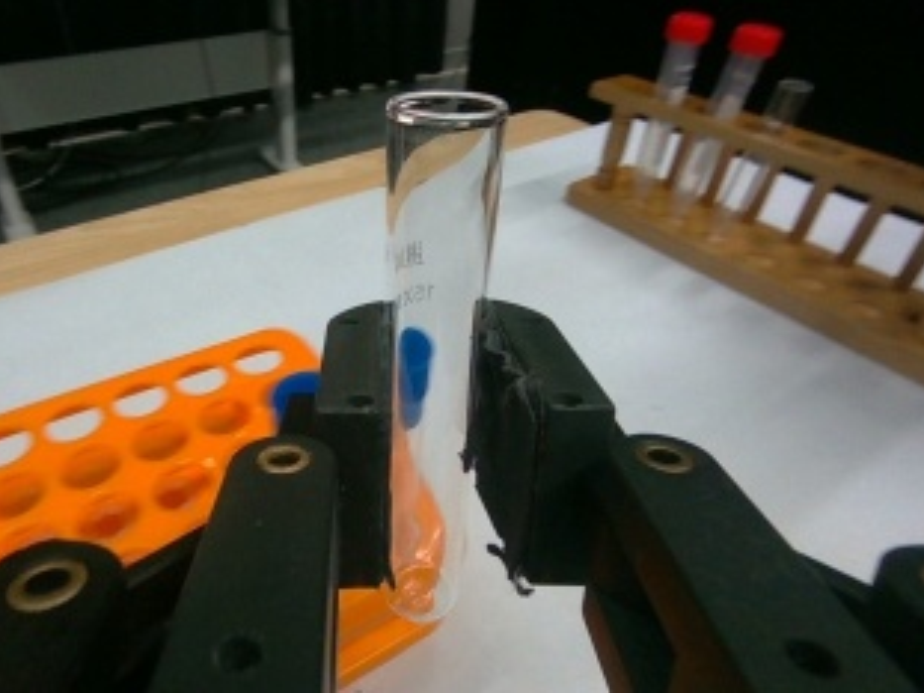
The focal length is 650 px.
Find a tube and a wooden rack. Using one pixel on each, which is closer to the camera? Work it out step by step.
Tube: pixel (447, 123), depth ~ 7.0 cm
Wooden rack: pixel (919, 328), depth ~ 32.6 cm
Depths: 7.0 < 32.6
Closer: tube
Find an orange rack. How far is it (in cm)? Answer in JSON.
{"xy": [93, 465], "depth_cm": 20.5}
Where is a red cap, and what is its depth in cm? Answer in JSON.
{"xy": [756, 37], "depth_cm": 33.9}
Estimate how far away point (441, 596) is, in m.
0.104
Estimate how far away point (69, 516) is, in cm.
18.7
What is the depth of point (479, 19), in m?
1.412
